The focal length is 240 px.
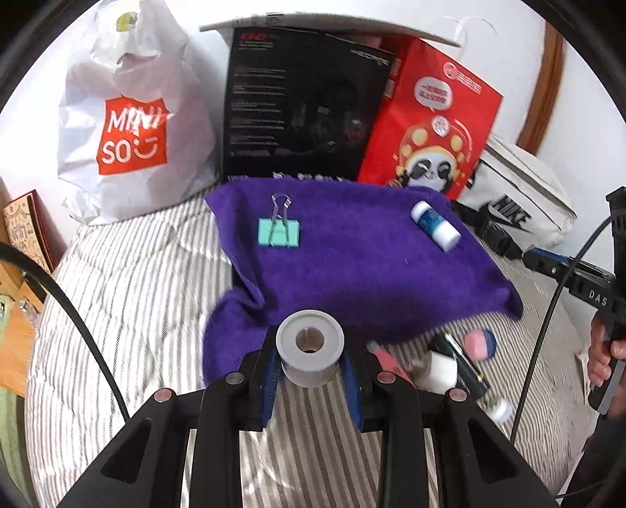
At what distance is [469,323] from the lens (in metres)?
0.23

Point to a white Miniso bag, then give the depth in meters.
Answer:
(129, 129), 0.154 meters

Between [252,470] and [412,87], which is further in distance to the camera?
[412,87]

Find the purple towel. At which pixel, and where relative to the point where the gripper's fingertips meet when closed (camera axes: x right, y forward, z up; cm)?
(364,270), offset (5.8, 12.0, 3.6)

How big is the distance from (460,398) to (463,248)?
31.5cm

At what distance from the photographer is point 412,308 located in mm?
228

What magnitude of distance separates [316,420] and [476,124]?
48.0 centimetres

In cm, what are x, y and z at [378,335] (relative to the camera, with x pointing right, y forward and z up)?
(6.0, 20.0, -5.7)

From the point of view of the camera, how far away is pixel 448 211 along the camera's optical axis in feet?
1.10

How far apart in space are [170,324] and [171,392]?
13.2 centimetres

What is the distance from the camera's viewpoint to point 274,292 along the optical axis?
212 mm

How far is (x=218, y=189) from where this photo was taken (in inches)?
10.03

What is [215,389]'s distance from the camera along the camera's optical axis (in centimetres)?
7.0

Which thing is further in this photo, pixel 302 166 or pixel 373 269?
pixel 302 166

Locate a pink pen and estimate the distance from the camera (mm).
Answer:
(385, 358), 179 mm

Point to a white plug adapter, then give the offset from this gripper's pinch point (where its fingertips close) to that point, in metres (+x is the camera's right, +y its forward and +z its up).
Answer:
(440, 369), offset (0.106, 0.032, -0.045)

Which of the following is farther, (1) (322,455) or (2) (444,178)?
(2) (444,178)

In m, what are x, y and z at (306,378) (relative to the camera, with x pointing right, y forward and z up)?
(-0.001, 0.096, -0.046)

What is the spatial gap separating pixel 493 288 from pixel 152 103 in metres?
0.44

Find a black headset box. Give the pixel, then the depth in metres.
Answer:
(301, 110), 0.258 metres

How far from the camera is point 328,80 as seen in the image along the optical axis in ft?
0.76

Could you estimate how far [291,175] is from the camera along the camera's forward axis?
0.33 meters

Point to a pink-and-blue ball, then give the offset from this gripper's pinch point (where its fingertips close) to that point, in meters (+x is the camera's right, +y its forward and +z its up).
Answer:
(480, 343), offset (0.178, 0.065, -0.040)
